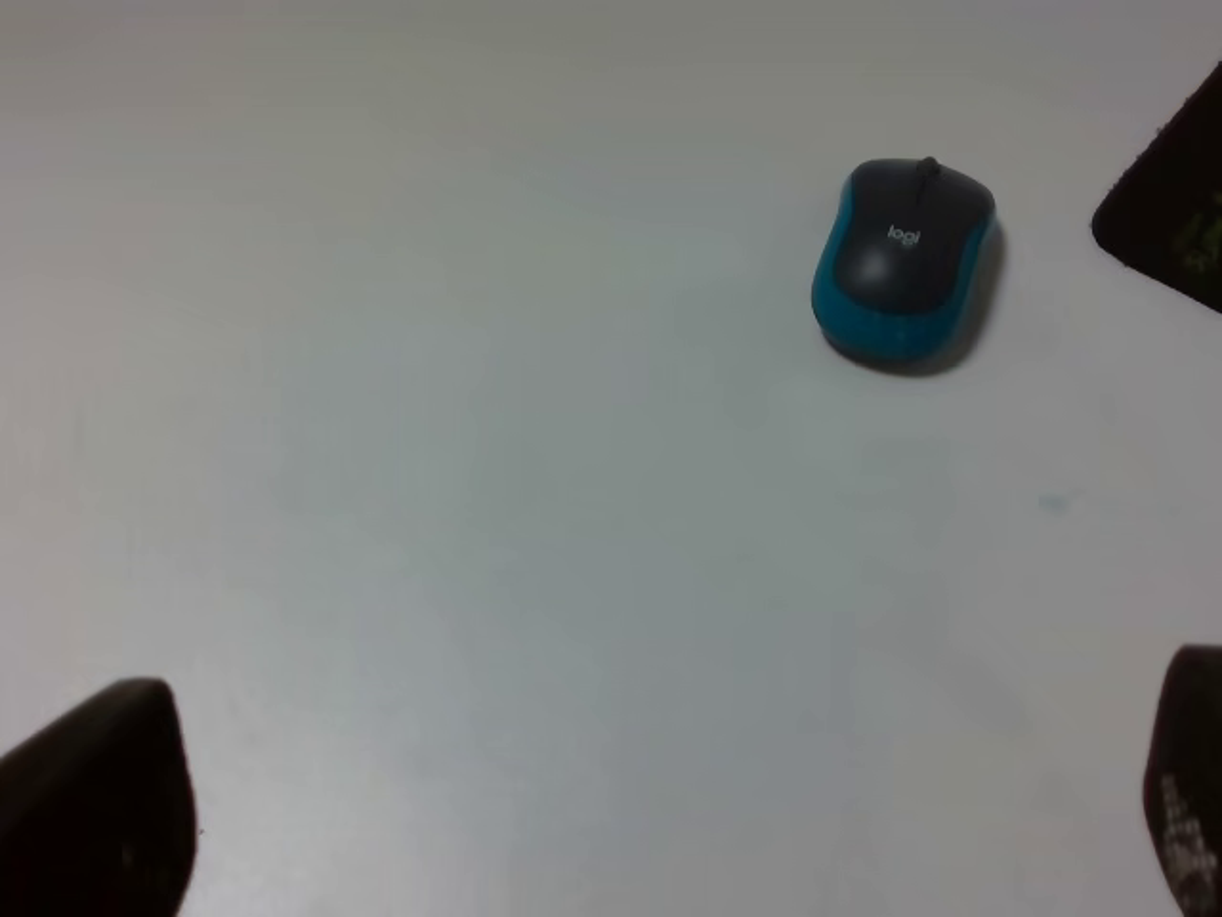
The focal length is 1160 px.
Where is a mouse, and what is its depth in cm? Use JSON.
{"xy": [913, 224], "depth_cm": 41.2}
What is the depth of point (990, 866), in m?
0.336
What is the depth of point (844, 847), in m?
0.340
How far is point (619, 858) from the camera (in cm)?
34.1
